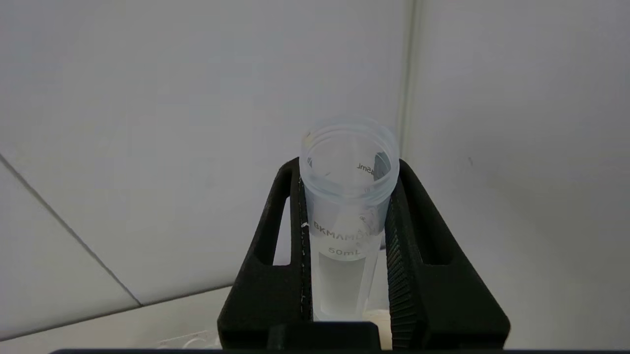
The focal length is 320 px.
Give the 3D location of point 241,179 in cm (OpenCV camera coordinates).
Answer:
(-8.9, -0.2, 37.5)

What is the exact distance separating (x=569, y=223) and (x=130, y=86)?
35.0 cm

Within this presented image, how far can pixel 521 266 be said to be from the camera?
0.247 meters

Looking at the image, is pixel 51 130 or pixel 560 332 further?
pixel 51 130

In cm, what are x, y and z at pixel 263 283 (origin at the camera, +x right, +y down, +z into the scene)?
(-1.7, 3.1, 9.8)

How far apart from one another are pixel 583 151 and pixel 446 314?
0.155m

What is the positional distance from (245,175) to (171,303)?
25.0 cm

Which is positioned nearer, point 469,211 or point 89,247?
point 469,211

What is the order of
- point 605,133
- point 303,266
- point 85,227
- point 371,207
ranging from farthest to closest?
point 85,227
point 605,133
point 371,207
point 303,266

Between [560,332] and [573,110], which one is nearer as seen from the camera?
[573,110]

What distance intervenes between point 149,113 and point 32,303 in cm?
34.4

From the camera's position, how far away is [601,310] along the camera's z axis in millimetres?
188

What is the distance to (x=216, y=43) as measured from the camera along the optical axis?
0.276 m

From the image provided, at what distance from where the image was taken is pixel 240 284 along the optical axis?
9.7 cm

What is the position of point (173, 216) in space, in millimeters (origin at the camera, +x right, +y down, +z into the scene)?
(-175, 43, 387)

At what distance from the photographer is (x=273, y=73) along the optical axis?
0.305 metres

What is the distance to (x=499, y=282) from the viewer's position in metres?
0.280

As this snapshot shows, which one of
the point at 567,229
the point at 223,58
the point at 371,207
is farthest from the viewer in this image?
the point at 223,58

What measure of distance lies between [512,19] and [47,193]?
43.7 cm

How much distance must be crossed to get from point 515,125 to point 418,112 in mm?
137

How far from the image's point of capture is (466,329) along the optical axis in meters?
0.082

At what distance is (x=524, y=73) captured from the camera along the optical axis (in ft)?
0.666

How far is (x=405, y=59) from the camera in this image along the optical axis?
33.3 cm
